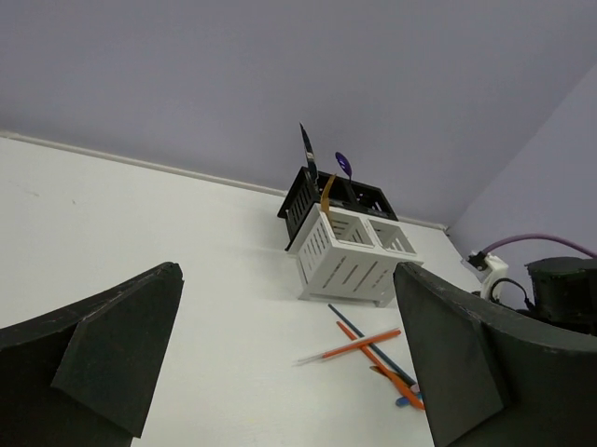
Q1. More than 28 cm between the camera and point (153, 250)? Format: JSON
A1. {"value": true}

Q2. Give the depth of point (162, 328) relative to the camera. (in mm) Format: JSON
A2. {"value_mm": 129}

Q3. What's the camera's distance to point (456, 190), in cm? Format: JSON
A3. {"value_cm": 102.8}

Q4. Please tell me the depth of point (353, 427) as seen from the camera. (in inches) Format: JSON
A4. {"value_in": 19.0}

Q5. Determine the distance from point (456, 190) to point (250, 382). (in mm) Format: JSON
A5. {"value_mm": 813}

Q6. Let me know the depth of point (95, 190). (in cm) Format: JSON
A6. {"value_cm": 60.9}

